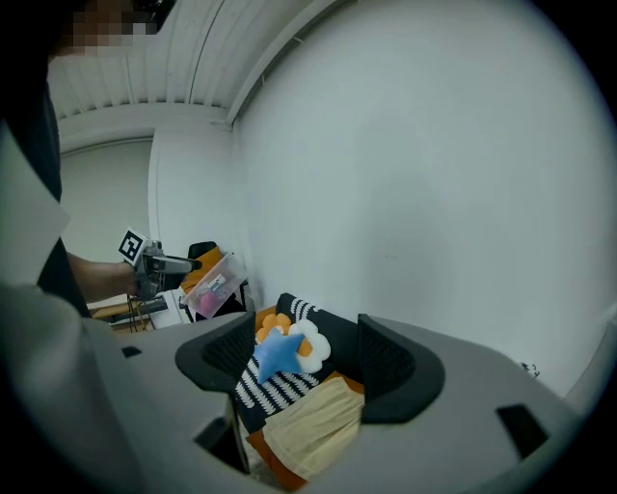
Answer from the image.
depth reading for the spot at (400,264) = 52.8 cm
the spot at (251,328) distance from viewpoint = 8.4 cm
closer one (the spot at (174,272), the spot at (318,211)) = the spot at (174,272)
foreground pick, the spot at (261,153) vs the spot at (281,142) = the spot at (281,142)
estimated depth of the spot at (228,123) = 164.4 cm
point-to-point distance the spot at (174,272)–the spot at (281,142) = 116.0 cm
